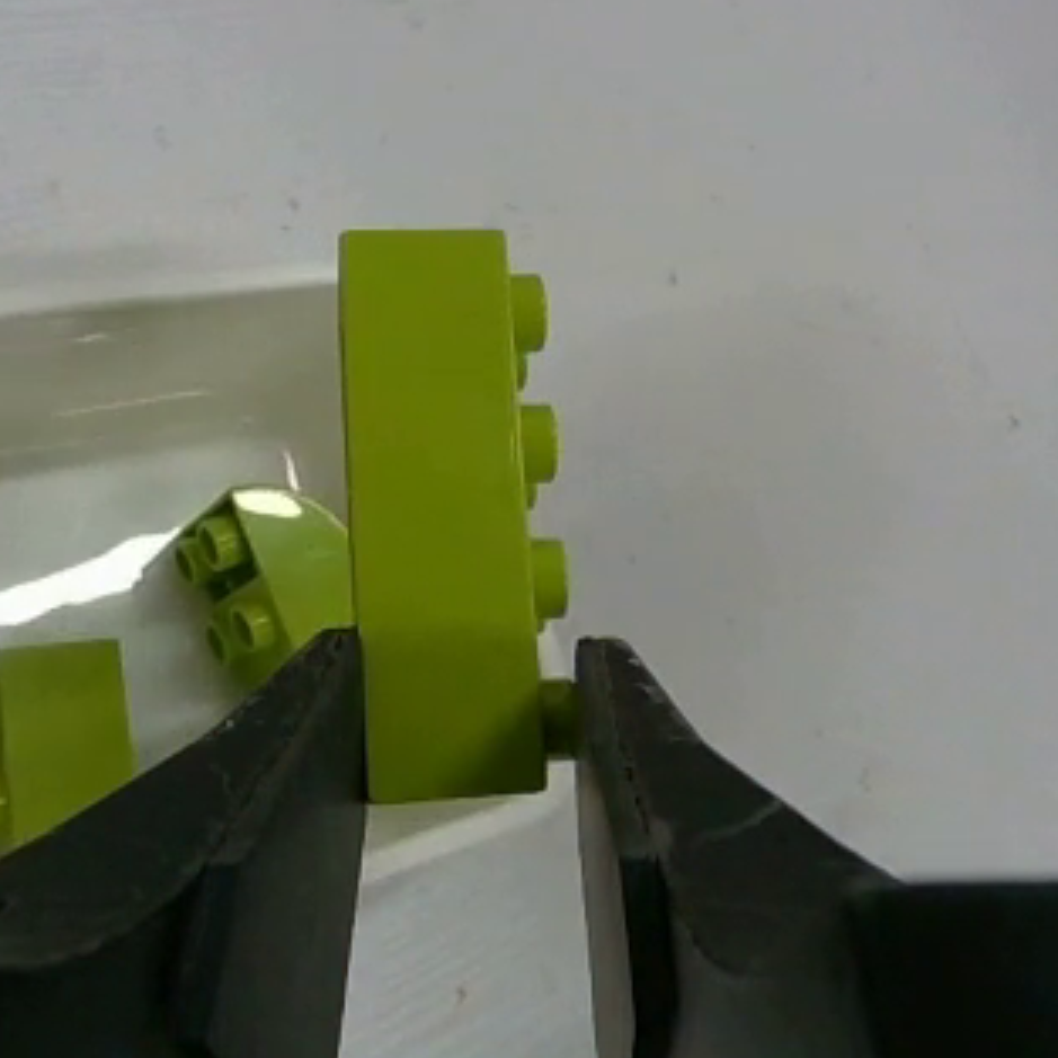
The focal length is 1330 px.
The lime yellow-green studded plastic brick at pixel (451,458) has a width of 1.9 cm.
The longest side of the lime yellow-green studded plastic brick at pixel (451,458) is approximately 6.2 cm.
